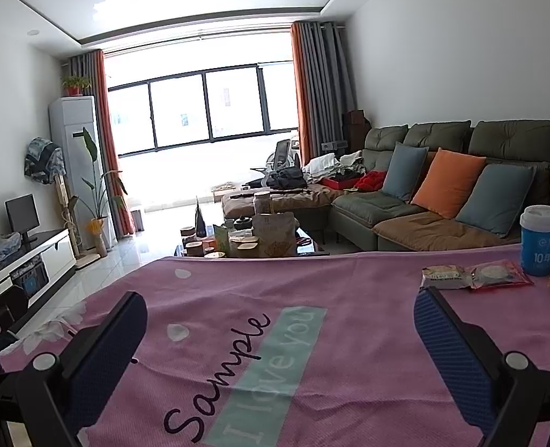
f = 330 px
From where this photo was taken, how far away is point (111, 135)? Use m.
3.30m

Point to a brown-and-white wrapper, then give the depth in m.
(443, 276), 0.32m

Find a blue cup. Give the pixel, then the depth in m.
(540, 239), 0.27m

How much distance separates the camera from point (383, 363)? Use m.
0.23m

